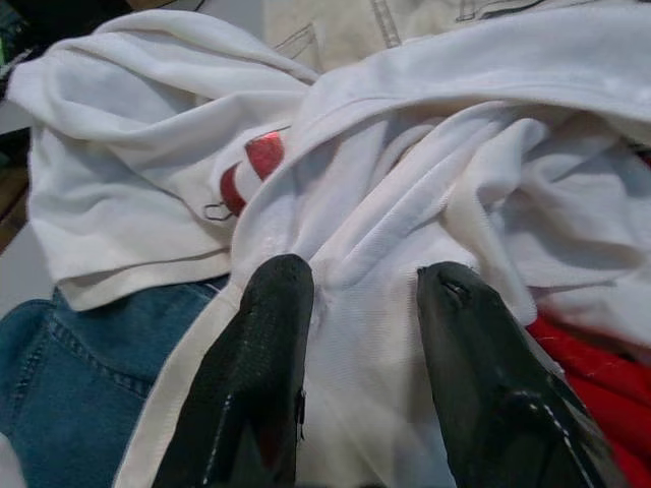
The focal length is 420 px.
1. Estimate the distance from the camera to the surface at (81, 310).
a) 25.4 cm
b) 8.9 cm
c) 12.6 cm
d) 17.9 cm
d
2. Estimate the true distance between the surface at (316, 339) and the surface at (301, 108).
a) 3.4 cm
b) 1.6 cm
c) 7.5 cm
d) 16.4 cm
c
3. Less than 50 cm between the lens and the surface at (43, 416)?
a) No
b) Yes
b
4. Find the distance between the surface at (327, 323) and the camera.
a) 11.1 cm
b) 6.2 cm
a
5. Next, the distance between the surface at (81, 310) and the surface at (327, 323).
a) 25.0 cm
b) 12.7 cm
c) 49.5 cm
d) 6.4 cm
b
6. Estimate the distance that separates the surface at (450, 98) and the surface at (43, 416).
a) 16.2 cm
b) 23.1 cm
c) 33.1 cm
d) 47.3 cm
b
